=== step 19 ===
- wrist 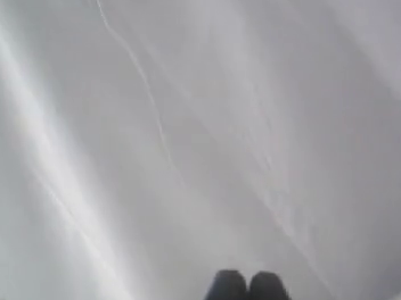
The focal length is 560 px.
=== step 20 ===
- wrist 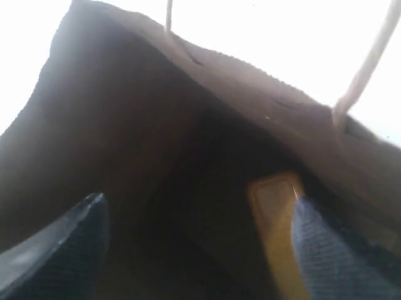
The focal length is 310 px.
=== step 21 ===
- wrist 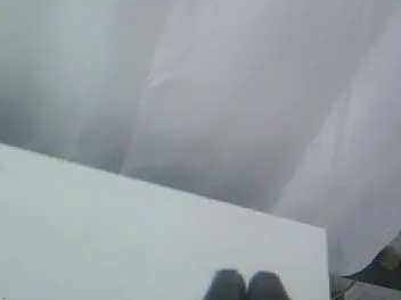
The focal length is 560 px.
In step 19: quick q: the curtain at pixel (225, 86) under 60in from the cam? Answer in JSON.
{"estimate": true}

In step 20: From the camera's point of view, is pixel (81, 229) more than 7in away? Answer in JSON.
{"estimate": false}

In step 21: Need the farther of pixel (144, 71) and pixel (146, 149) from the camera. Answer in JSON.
{"estimate": "pixel (146, 149)"}

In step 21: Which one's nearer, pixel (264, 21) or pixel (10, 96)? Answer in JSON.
{"estimate": "pixel (264, 21)"}

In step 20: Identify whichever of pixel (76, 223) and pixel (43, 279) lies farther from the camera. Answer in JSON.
{"estimate": "pixel (76, 223)"}

